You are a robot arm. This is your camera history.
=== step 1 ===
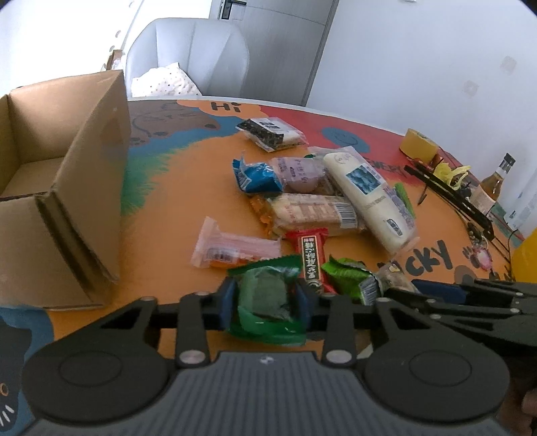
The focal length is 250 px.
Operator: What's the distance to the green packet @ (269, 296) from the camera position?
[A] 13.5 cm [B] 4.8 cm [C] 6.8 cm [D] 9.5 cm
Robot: [A] 13.5 cm
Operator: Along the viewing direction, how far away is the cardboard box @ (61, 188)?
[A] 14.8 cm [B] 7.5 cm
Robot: [B] 7.5 cm
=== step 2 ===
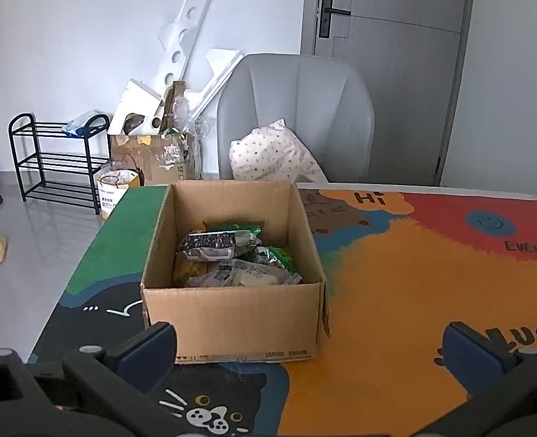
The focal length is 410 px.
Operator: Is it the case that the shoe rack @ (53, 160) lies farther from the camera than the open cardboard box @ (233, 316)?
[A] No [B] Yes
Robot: [B] Yes
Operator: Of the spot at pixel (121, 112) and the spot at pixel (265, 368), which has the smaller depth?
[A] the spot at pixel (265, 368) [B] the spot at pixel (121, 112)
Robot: [A] the spot at pixel (265, 368)
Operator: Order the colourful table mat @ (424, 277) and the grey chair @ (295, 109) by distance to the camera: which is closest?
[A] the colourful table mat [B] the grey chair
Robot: [A] the colourful table mat
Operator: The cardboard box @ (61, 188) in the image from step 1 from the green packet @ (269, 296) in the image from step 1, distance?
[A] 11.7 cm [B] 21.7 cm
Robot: [A] 11.7 cm
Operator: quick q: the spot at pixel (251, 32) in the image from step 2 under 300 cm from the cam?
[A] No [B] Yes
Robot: [B] Yes
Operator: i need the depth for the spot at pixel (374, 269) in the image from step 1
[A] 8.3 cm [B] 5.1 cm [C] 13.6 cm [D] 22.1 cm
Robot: [D] 22.1 cm
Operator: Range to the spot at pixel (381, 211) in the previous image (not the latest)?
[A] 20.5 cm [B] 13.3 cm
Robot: [A] 20.5 cm
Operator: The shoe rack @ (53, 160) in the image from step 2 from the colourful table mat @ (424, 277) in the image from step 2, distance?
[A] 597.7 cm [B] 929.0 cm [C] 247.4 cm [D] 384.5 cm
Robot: [C] 247.4 cm
